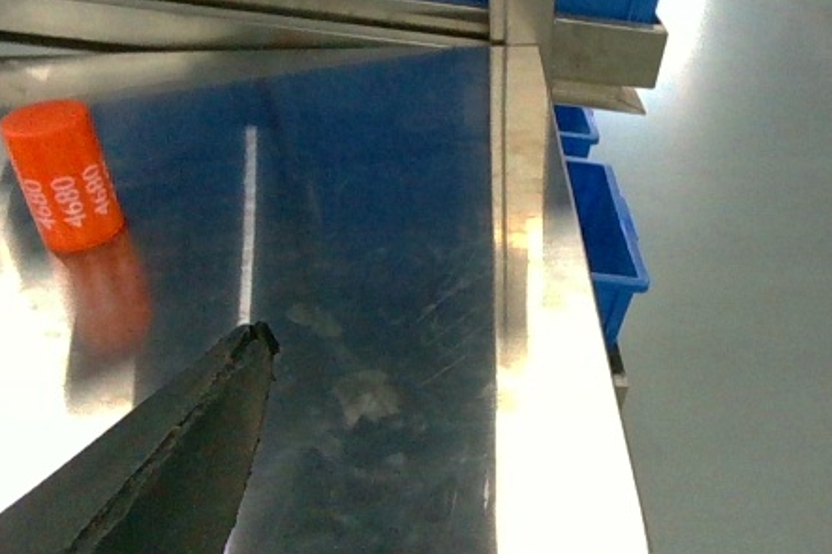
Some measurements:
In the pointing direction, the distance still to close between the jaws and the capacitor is thirty centimetres.
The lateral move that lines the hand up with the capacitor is twenty-eight centimetres left.
